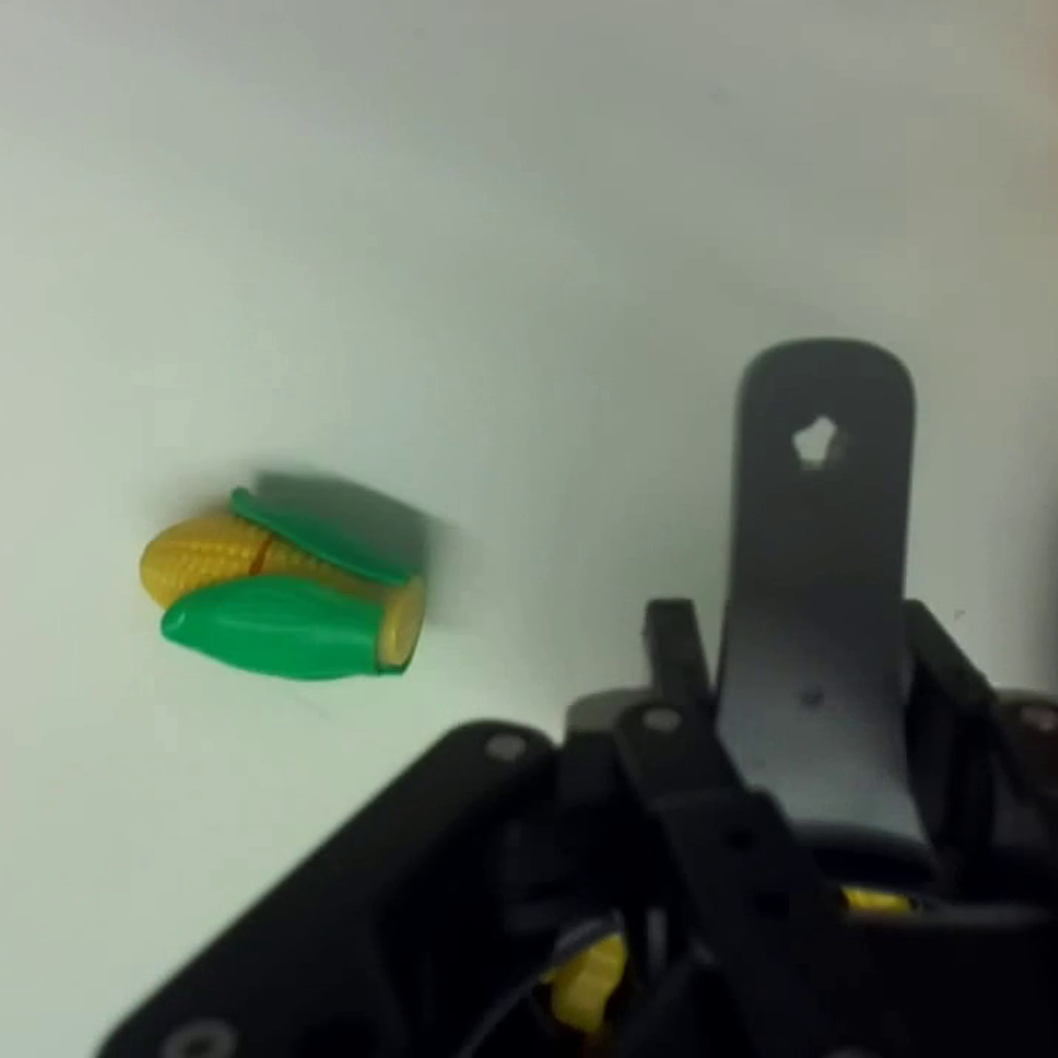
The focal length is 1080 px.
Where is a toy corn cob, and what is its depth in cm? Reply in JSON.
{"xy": [287, 604], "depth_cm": 28.1}
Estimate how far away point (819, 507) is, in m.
0.154
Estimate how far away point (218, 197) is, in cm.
29.1
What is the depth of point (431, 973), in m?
0.102
